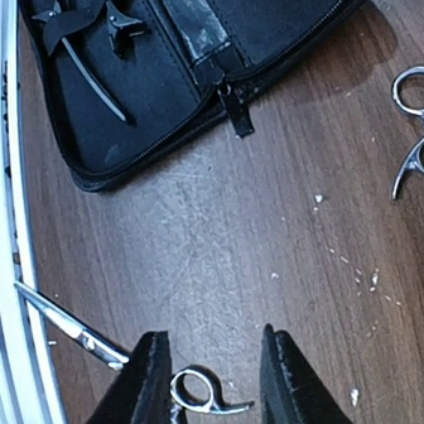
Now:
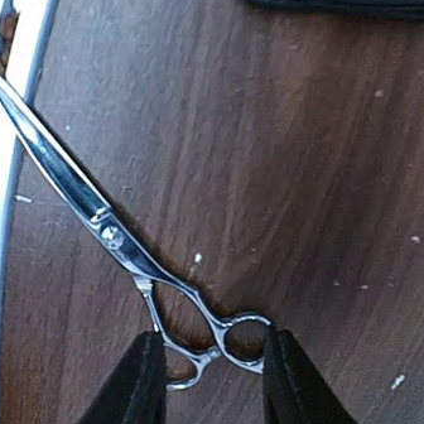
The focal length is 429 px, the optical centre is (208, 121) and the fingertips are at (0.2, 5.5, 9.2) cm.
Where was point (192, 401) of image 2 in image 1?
out of view
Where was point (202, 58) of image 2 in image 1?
[95, 232]
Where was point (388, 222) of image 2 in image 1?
[242, 272]
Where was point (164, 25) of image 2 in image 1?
[75, 225]
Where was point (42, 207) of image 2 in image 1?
[61, 344]
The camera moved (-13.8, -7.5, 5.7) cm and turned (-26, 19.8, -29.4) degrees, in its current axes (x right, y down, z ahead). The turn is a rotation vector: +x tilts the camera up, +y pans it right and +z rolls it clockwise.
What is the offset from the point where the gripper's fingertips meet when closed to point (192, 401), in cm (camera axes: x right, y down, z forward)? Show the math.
Same point in image 1: out of view, so can't triangulate
Estimated depth ≈ 16.0 cm
Right of the camera ≈ -0.7 cm
Down from the camera ≈ 12.3 cm
From the fingertips = (right, down, depth) - fingertips = (-0.7, 12.3, 16.0) - (0.2, 5.5, 9.2) = (-0.9, 6.8, 6.8) cm
Would closing now pinch that exact spot? no
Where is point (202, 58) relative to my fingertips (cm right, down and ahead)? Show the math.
Same point in image 1: (95, 232)
Lens distortion: small
Corrected for the turn = (95, 232) rotated by (26, -19.8, 29.4) degrees = (-84, -87)
Shift in x = -84 - 202 = -286 px
Pixels from centre = -84 - 208 = -292 px
Depth = (focal length × move right - pixels from centre × move ahead) / shift = (429 × (-13.8) - (-292) × 5.7) / (-286) = (-5920.2 - (-1664.4)) / (-286) = -4255.8 / (-286) = 14.9 cm
Right of the camera = (x - centre x) × depth / focal length = (202 - 208) × 14.9 / 429 = -0.2 cm
Down from the camera = (y - centre y) × depth / focal length = (58 - 121) × 14.9 / 429 = -2.2 cm
From the fingertips = (right, down, depth) - fingertips = (-0.2, -2.2, 14.9) - (0.2, 5.5, 9.2) = (-0.4, -7.7, 5.7) cm
Would closing now pinch that exact spot? no
